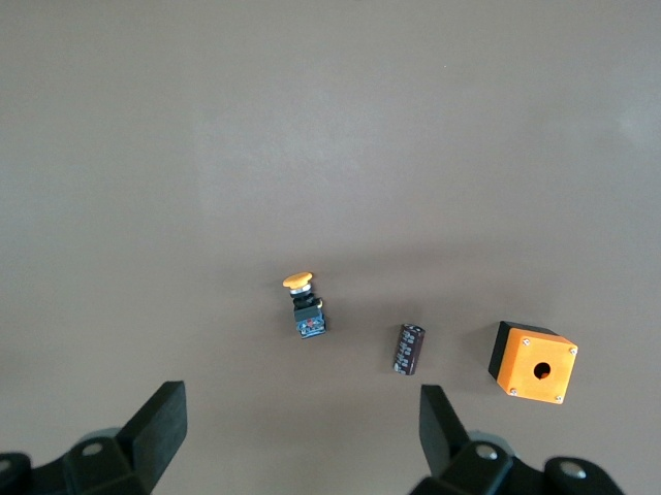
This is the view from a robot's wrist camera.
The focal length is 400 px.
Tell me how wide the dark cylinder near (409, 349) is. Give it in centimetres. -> About 3.3 centimetres.
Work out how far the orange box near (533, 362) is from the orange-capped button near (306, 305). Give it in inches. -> About 11.3 inches, straight-line.
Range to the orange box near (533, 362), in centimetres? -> About 48.2 centimetres from the camera.
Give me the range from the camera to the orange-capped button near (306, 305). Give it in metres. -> 0.510 metres from the camera.
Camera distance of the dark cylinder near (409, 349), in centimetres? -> Somewhere near 51.8 centimetres.
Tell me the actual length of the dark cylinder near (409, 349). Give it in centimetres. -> It's 6.6 centimetres long.
